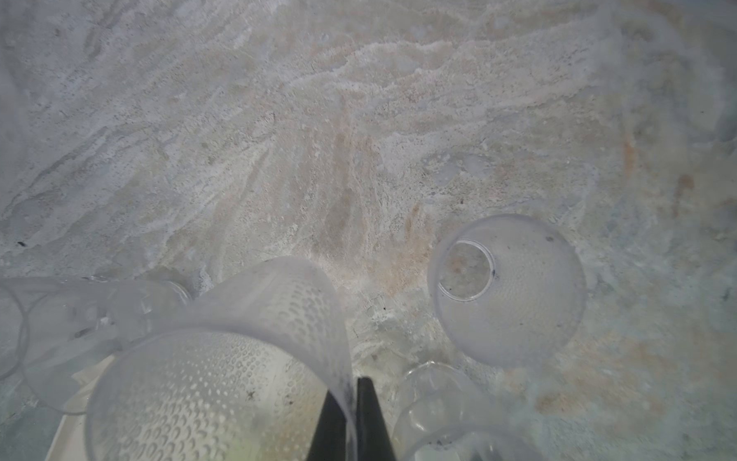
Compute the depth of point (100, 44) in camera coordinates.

9.3 in

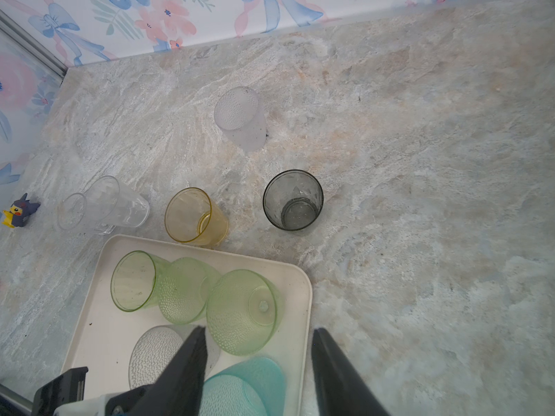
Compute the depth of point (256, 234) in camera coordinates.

14.4 in

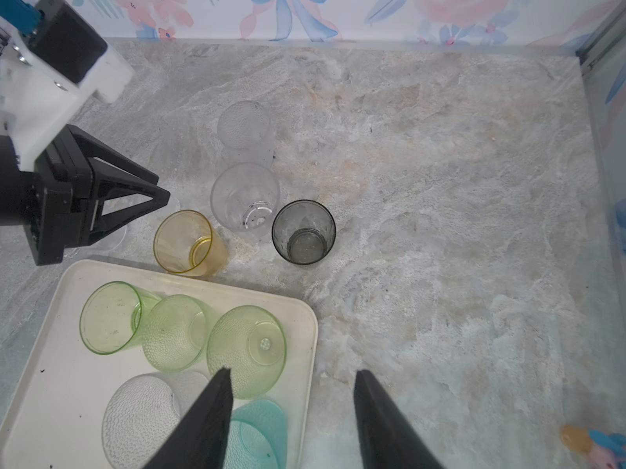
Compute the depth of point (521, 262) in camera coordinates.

14.3 in

